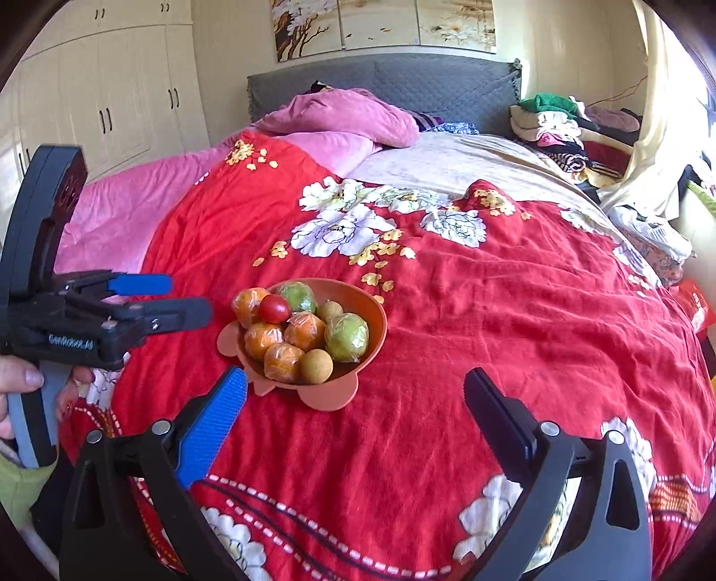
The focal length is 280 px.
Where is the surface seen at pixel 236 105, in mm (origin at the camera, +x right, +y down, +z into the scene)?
(-1111, -1787, 1957)

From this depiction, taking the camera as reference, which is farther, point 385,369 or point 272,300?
point 272,300

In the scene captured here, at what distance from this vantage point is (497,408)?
0.079 meters

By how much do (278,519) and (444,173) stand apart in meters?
0.812

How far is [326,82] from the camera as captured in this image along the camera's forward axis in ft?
5.286

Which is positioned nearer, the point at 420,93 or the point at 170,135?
the point at 420,93

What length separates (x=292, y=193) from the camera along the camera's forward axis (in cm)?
50.0

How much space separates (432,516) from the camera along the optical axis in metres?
0.128

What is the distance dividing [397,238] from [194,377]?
0.999ft

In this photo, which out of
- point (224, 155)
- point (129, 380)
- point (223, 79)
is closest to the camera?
point (129, 380)

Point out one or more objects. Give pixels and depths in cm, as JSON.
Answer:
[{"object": "grey headboard", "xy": [381, 78], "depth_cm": 152.0}, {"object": "red tomato", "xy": [274, 308], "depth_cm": 24.7}, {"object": "orange bowl", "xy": [377, 315], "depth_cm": 25.8}]

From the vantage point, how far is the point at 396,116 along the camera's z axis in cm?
87.5

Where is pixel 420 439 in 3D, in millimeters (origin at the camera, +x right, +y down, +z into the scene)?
(46, 101, 168)

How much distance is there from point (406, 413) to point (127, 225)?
0.513 meters

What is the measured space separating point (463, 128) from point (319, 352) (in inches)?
72.01

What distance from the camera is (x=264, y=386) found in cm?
21.1

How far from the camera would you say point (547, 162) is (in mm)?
1024

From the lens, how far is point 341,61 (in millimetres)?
1493
